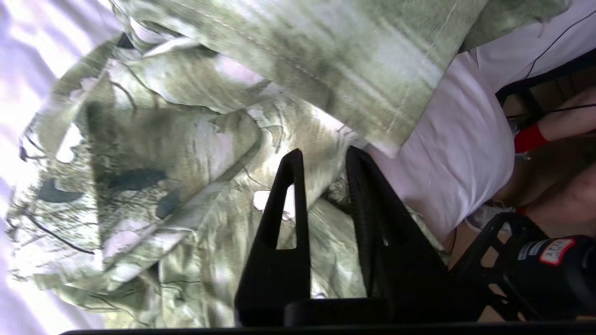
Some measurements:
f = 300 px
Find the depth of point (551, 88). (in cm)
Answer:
124 cm
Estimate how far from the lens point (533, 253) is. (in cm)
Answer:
36 cm
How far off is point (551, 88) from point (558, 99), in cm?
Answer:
6 cm
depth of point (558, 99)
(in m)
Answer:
1.22 m
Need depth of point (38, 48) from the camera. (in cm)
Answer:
24 cm
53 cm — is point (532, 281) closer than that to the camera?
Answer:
yes
